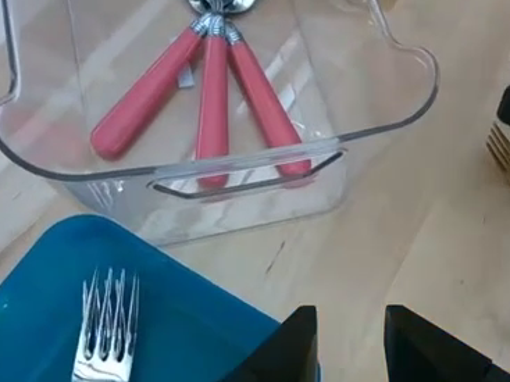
How far would my fingertips travel in a straight line to get to the blue container at 11,353?
Answer:
about 6.5 inches
